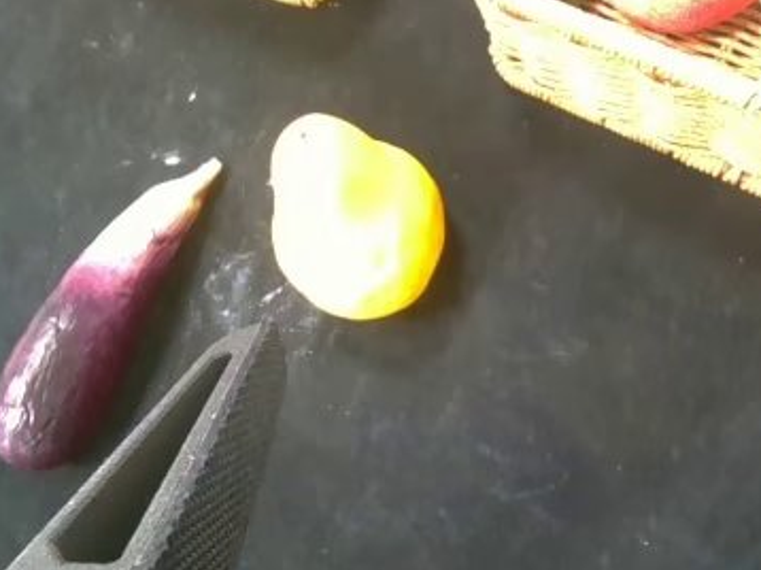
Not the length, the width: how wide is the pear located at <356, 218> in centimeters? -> 6.8 centimeters.
